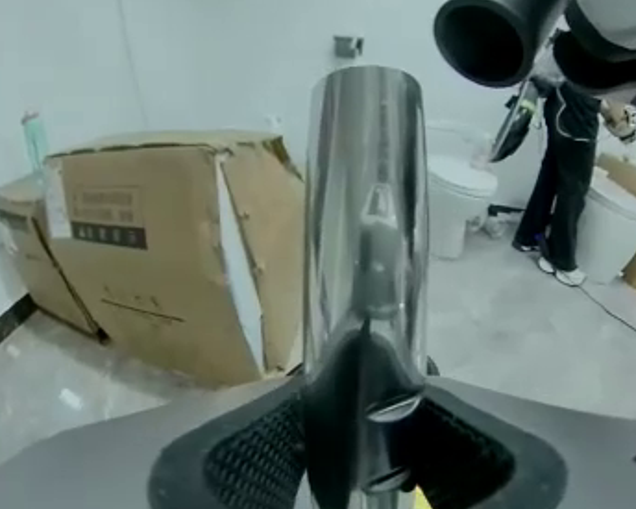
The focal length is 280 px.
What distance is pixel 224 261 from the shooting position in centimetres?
49.9

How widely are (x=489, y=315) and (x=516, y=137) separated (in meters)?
0.84

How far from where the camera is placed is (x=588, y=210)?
1053 mm

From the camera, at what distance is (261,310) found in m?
0.65

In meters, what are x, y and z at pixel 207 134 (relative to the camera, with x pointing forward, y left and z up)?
(0.553, 0.238, 0.251)

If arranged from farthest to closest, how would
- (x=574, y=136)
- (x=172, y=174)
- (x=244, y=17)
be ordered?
(x=244, y=17) → (x=574, y=136) → (x=172, y=174)

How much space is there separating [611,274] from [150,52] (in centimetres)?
284.2

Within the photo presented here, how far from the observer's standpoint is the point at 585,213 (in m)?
1.08

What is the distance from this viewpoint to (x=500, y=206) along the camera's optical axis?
1725 millimetres

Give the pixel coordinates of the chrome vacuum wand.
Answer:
(365,252)

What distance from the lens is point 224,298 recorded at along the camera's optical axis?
1.743 ft

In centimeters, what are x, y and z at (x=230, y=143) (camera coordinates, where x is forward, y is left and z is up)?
(47.8, 16.1, 19.8)

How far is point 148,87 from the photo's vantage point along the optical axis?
4.327 ft

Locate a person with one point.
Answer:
(562,189)

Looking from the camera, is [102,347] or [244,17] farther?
[244,17]

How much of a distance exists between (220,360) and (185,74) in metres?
1.74

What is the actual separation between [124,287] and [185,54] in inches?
64.58

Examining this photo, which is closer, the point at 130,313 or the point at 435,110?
the point at 130,313

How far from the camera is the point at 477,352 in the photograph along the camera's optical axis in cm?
83.9
